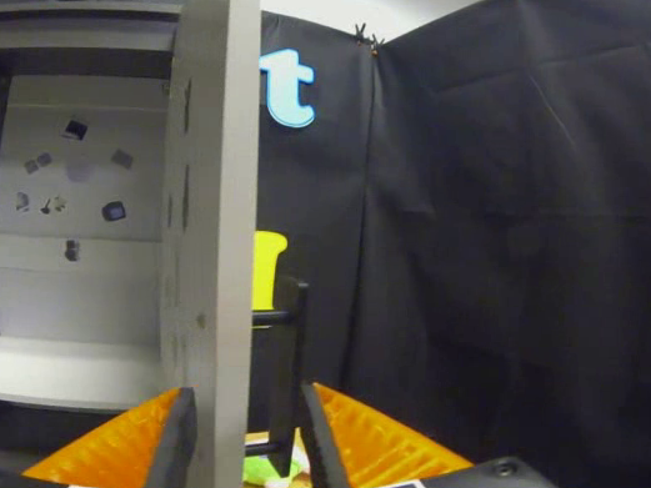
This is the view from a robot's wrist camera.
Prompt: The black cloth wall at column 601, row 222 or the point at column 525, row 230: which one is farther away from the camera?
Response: The farther one is the point at column 525, row 230.

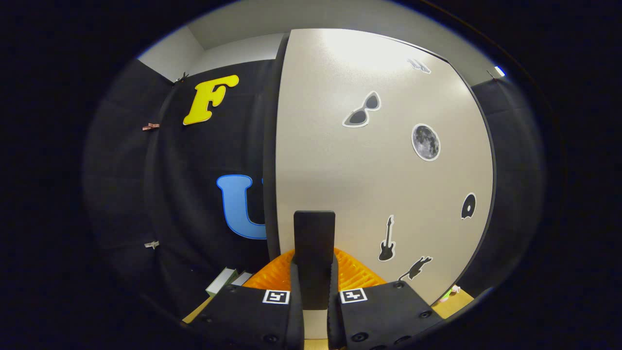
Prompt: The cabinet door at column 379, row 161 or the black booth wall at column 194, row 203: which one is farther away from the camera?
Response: The farther one is the black booth wall.

